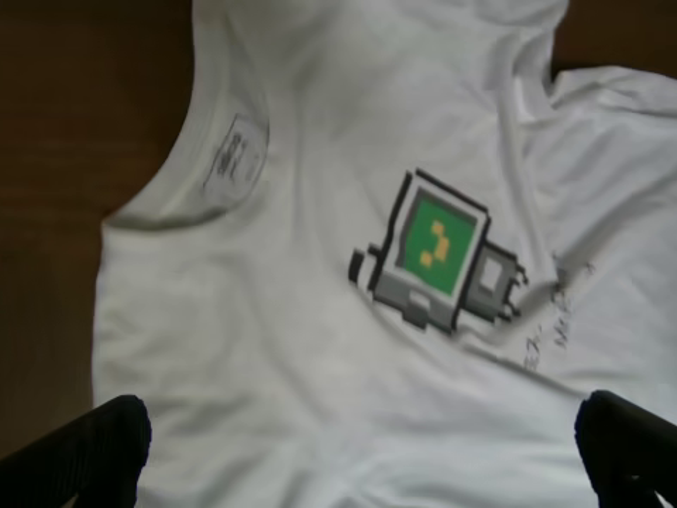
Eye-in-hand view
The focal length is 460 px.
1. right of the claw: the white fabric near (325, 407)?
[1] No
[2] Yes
1
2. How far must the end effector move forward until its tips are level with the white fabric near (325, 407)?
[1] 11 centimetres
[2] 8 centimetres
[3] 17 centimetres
3
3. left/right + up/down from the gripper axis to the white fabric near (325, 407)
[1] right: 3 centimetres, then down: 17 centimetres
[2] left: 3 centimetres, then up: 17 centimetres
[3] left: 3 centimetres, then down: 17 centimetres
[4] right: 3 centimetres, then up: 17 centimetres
3
